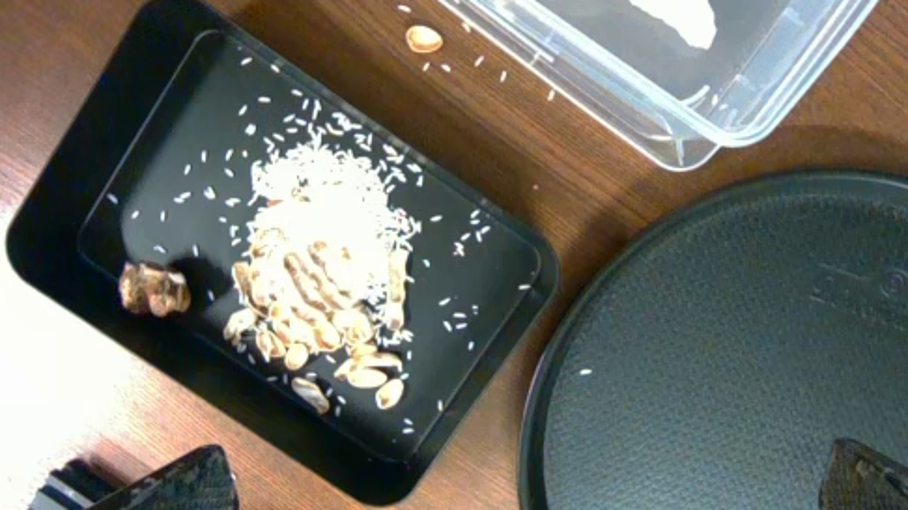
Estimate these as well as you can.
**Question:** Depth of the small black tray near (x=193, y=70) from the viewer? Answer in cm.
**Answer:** Roughly 36.4 centimetres.

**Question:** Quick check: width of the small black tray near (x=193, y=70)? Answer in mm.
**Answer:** Looks like 191 millimetres.

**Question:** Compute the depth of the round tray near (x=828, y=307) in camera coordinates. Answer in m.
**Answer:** Estimated at 0.376 metres.

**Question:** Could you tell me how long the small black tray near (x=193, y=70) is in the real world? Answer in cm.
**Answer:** I'd say 27.3 centimetres.

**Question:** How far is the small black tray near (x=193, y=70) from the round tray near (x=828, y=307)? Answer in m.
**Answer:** ~0.416 metres

